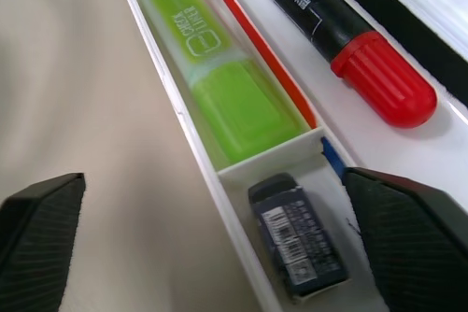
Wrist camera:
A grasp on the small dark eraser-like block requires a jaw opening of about 0.7 inches.
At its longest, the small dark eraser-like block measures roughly 1.4 inches.
